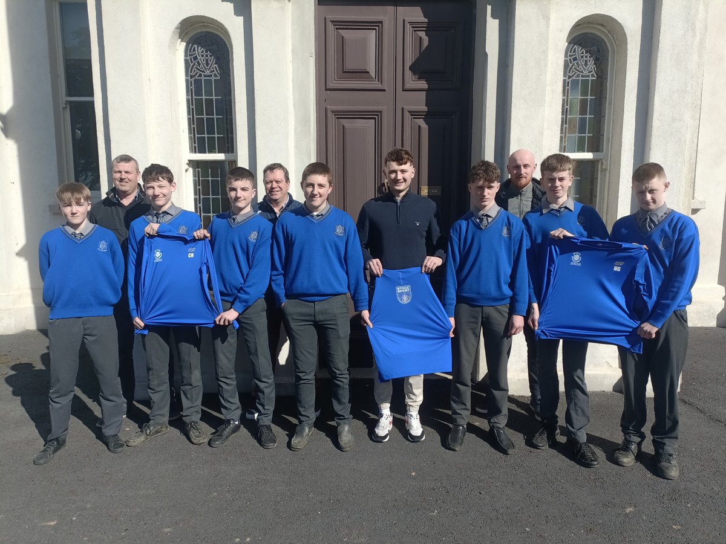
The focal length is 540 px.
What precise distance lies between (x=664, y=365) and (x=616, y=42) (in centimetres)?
326

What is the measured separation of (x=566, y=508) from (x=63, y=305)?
368 cm

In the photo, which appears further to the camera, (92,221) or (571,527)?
(92,221)

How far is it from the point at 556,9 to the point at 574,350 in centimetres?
316

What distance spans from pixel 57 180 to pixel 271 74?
3883 mm

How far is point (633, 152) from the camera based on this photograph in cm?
509

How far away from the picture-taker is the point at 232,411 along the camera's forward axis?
427 cm

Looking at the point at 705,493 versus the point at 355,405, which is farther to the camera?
the point at 355,405

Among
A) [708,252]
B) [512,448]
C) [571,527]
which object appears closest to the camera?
[571,527]

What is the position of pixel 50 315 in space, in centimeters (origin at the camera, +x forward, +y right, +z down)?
(389, -227, 31)

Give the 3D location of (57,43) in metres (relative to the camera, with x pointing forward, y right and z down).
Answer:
(6.97, -3.97, -2.98)

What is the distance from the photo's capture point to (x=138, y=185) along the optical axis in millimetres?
4723

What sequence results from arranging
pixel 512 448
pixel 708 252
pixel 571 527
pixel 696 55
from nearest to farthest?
pixel 571 527, pixel 512 448, pixel 696 55, pixel 708 252

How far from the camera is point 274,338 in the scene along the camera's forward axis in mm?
4871

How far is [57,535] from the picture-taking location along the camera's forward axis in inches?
121

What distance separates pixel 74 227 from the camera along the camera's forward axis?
3.96 meters

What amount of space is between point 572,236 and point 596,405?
6.25 ft

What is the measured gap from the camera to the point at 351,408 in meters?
4.77

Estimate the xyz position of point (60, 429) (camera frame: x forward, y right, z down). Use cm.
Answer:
(403, -228, 119)

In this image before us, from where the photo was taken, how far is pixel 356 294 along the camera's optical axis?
4066mm

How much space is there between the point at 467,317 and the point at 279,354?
203 centimetres

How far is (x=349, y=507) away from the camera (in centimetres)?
334

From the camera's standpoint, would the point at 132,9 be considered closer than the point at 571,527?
No
